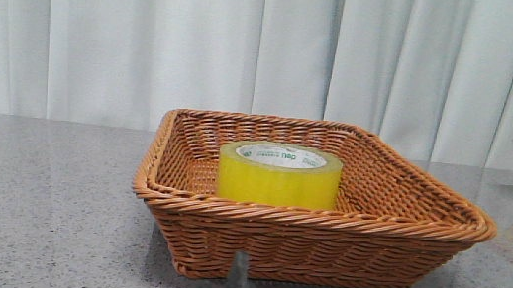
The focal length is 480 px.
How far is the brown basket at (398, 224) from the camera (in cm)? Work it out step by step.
Physical size: about 23.9 cm
Opposite edges: (133, 190), (482, 211)
Apparent size = sqrt((482 - 133)^2 + (211 - 190)^2) = 350 px
Depth = focal length * physical size / apparent size = 480 * 23.9 / 350 = 32.8 cm
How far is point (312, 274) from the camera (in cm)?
33.8
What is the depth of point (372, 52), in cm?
74.2
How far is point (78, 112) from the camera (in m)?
0.767
